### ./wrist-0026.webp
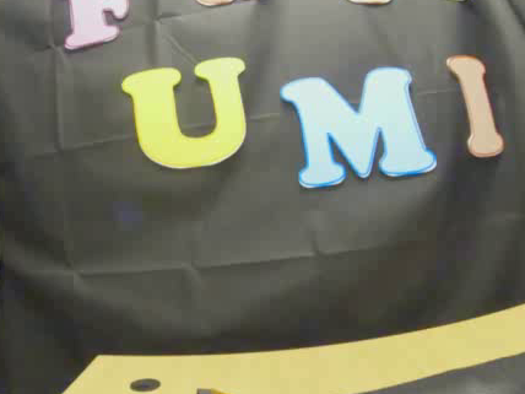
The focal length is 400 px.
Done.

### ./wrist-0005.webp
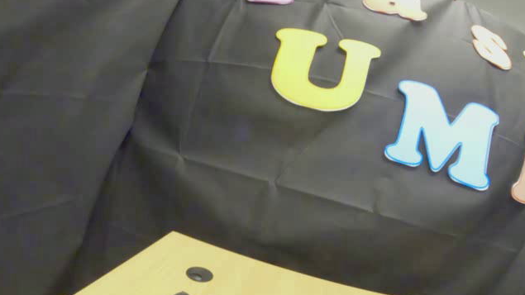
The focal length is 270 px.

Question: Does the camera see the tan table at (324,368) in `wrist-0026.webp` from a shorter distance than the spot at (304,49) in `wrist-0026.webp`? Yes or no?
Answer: yes

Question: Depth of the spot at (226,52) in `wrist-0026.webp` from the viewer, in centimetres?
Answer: 111 cm

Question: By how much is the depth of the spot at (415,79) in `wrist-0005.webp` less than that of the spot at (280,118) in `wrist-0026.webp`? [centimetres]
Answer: 31 cm

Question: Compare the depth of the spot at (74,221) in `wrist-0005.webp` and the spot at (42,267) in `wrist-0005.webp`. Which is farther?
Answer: the spot at (74,221) in `wrist-0005.webp`

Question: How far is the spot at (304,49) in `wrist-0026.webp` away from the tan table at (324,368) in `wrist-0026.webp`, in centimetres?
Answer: 92 cm

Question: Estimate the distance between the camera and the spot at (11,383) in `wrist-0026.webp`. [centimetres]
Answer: 114 cm

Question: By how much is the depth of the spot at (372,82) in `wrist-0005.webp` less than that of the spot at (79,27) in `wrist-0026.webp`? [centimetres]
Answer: 37 cm

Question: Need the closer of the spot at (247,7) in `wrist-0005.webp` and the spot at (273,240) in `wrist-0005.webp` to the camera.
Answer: the spot at (273,240) in `wrist-0005.webp`

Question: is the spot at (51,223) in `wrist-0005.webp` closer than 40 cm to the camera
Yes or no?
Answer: no

